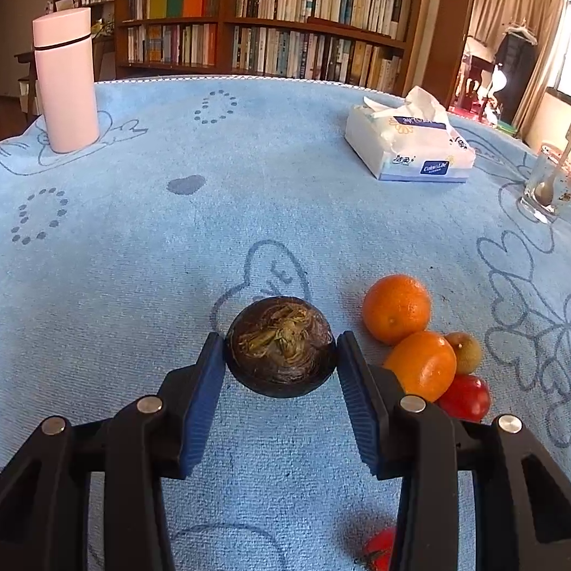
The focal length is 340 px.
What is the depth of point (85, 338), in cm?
15.6
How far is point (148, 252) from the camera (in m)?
0.21
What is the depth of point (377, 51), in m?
1.02
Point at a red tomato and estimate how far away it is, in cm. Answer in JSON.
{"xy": [466, 400], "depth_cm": 13.5}
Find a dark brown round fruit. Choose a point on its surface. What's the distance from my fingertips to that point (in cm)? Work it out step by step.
Where the fingertips would meet: at (279, 342), depth ≈ 13.1 cm
Dark brown round fruit: at (279, 342), depth ≈ 10.9 cm
Ahead = object depth - fingertip depth = 10.9 - 13.1 = -2.2 cm
Right of the fingertips ≈ 0.0 cm
Down from the fingertips ≈ -0.6 cm
Straight-line distance = √(ahead² + right² + down²) = √((-2.2)² + 0.0² + (-0.6)²) = 2.3 cm
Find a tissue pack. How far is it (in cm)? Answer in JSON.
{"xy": [409, 143], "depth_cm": 28.9}
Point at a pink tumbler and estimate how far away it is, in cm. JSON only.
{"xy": [62, 35], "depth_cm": 21.3}
